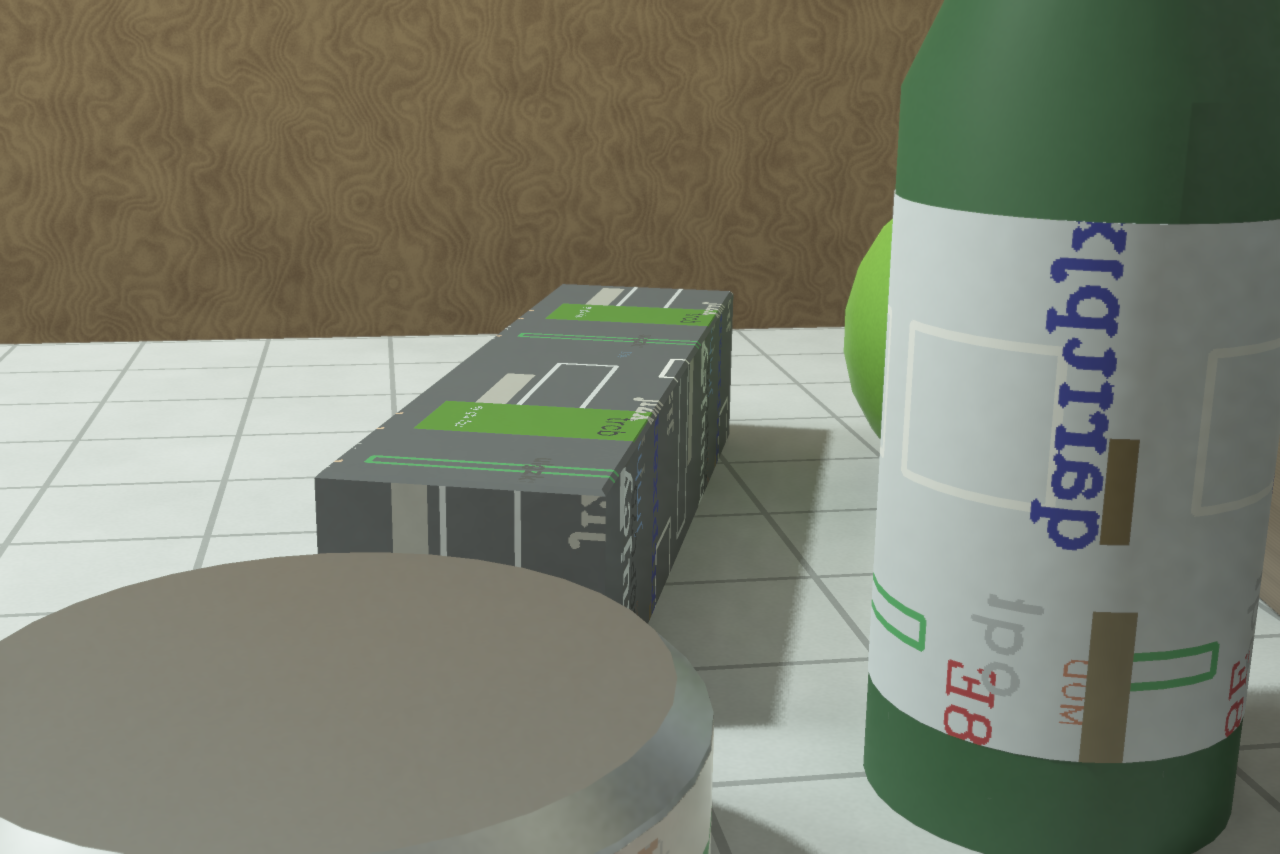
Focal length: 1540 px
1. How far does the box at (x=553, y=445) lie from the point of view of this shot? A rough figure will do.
24 cm.
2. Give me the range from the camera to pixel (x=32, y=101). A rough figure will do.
59 cm.
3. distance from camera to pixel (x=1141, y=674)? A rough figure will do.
19 cm.
